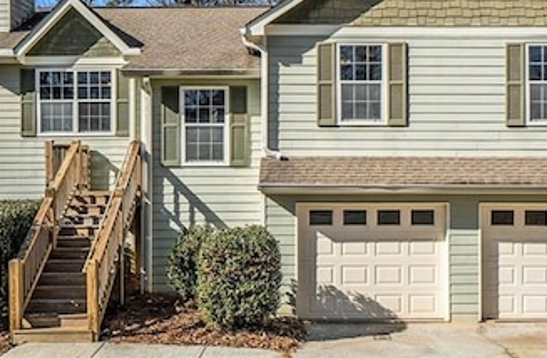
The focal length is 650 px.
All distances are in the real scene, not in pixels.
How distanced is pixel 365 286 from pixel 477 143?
10.6ft

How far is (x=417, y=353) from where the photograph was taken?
933 cm

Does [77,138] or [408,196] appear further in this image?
[77,138]

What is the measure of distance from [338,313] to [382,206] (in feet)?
6.59

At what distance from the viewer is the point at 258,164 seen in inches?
496

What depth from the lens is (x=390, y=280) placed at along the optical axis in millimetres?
11377

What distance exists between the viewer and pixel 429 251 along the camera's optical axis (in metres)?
11.3

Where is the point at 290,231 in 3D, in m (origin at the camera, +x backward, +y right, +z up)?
(-11.40, 0.31, -0.91)

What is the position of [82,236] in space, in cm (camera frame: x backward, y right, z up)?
(-1198, -337, -102)

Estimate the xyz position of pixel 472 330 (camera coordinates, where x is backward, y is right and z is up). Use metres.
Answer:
(-10.71, 3.31, -2.51)

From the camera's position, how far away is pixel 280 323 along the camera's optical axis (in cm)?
1081

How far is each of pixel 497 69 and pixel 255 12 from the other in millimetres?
6460

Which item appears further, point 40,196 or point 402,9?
point 40,196

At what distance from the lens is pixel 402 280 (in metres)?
11.4

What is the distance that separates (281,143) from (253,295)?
2935 mm

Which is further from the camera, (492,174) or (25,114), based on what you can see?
(25,114)

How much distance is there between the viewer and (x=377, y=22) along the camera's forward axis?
11415 mm

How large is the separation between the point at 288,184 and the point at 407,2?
3904 mm

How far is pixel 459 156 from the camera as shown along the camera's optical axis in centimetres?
1137

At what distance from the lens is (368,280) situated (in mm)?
11414

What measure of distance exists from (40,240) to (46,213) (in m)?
0.49
